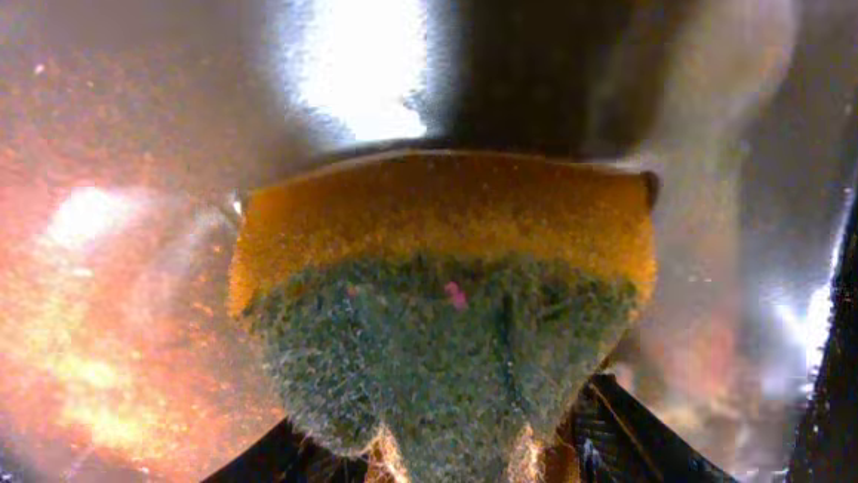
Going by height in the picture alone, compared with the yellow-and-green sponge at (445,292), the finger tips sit lower.
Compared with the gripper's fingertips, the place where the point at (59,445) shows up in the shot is lower.
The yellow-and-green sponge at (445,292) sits 4 cm from the gripper's fingertips.
